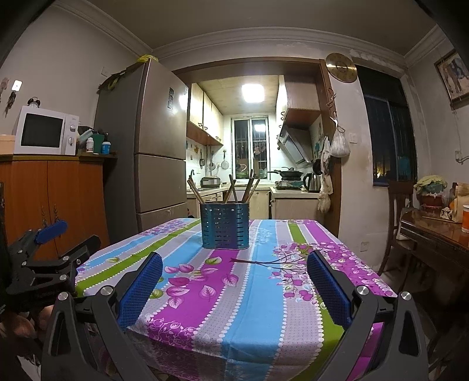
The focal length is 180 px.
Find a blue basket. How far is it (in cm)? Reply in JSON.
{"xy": [225, 222], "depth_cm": 52.3}
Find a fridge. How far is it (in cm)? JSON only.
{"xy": [142, 114], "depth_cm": 89.7}
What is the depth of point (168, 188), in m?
1.220
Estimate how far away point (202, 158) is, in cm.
350.1
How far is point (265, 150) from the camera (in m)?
3.661
